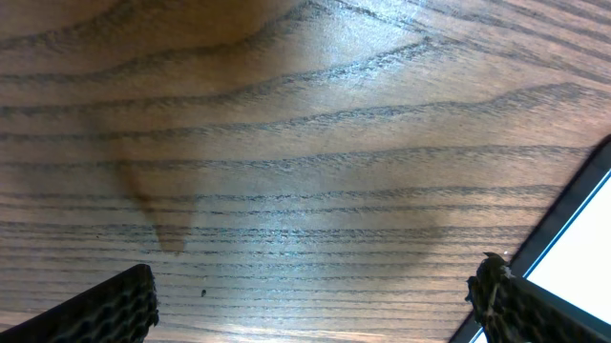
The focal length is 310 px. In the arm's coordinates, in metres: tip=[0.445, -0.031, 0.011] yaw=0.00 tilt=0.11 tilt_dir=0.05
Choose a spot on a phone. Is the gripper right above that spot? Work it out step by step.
Phone: at (560, 257)
Spot straight below the gripper: (298, 244)
Gap right in the picture ≈ 0.106 m
Gap up in the picture ≈ -0.012 m
Picture right, in the arm's axes = (cos(yaw), sin(yaw)) = (cos(0.00), sin(0.00)) = (1.000, 0.000)
Picture up, in the arm's axes = (-sin(yaw), cos(yaw)) = (0.000, 1.000)
Move = gap right × picture right + gap up × picture up = 0.106 × (1.000, 0.000) + (-0.012) × (0.000, 1.000) = (0.106, -0.012) m
Target = tip + move = (0.445, -0.031) + (0.106, -0.012) = (0.551, -0.043) m
Length of the move = √(0.106² + (-0.012)²) = 0.107 m
Lined up (within 0.02 m)? 0.107 ≥ 0.02, so no
